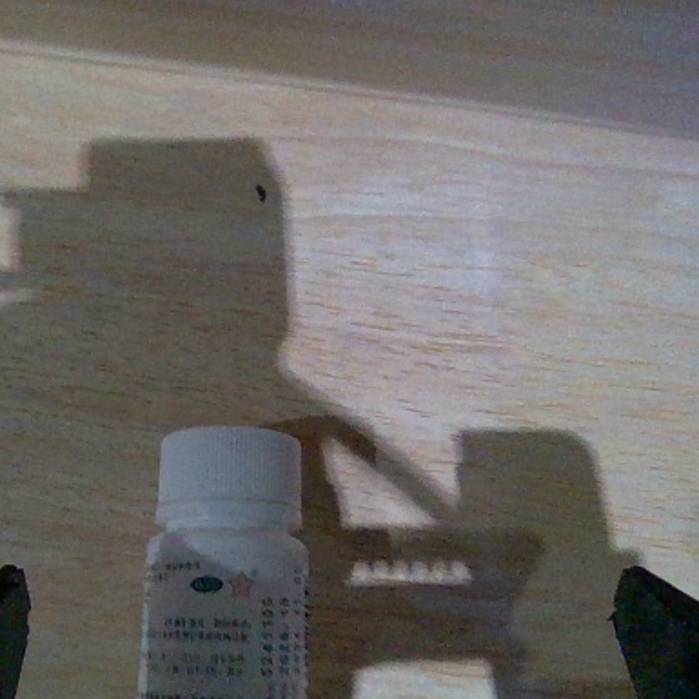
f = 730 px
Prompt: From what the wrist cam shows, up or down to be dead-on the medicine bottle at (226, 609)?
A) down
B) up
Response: A

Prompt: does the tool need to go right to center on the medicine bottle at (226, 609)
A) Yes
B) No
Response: B

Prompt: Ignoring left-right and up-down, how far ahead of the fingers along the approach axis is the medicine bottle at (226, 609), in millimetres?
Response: 11 mm

